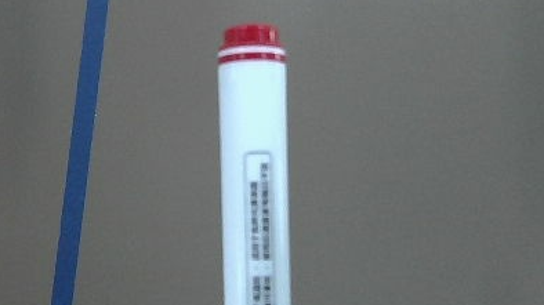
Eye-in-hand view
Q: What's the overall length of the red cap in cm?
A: 1.2 centimetres
